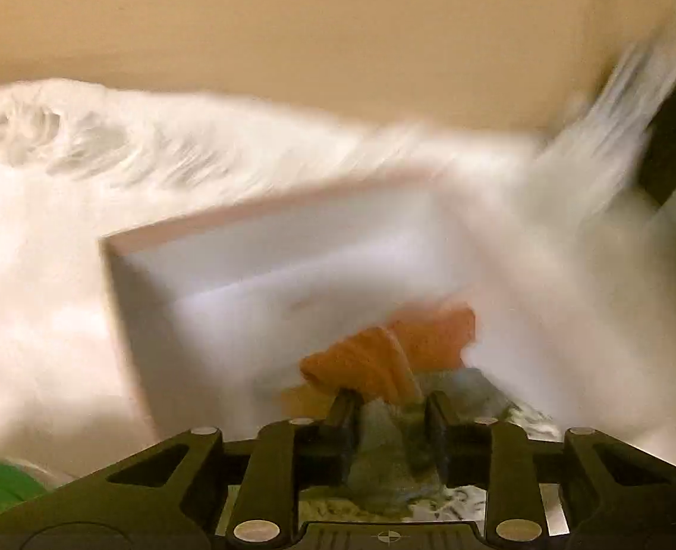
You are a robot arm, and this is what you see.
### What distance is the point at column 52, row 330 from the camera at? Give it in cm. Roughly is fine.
~18cm.

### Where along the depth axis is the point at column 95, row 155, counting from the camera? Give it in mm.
~184mm.

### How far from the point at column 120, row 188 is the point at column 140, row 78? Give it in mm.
~54mm.

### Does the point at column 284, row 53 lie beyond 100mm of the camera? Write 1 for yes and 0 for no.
1

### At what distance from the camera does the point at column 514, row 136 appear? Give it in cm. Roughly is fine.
~24cm.

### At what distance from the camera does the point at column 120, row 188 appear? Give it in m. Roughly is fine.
~0.19m.

